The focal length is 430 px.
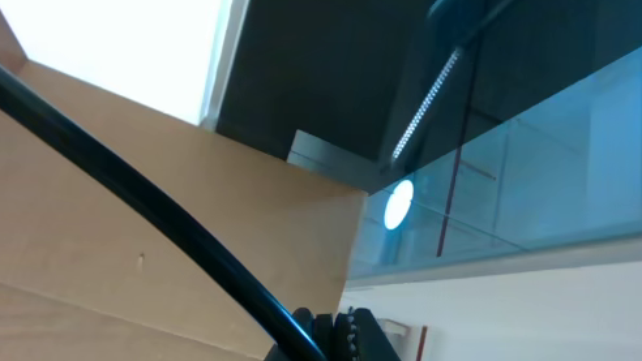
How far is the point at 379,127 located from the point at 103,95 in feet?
1.867

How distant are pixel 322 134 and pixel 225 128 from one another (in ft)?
0.715

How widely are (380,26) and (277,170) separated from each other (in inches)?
16.35

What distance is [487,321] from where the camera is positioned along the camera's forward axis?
1.885m

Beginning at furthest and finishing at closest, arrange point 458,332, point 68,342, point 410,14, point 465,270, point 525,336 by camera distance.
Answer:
point 458,332 → point 525,336 → point 465,270 → point 68,342 → point 410,14

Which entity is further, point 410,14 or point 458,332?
point 458,332

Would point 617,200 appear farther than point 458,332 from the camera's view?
No

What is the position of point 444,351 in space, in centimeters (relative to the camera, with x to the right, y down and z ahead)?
(80.2, 111.0, 271.9)

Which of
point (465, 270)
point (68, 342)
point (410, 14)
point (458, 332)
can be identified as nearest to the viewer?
point (410, 14)

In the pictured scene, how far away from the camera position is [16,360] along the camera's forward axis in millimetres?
716

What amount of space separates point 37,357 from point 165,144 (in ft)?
1.441

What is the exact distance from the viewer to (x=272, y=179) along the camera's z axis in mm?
927

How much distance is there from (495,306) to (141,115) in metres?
1.396

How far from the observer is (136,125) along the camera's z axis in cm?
87.9

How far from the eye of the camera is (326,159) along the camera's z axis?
1002 mm

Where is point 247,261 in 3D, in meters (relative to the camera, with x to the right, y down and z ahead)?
(-0.149, 0.164, 0.865)

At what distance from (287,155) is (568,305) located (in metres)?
0.939

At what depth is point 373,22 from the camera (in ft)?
2.036

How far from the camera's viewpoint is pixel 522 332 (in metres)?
1.940

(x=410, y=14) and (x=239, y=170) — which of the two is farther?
(x=239, y=170)

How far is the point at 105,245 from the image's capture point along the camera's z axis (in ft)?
2.629

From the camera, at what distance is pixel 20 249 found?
0.759m

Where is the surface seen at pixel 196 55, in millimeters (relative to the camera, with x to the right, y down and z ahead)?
(-207, -209, 712)
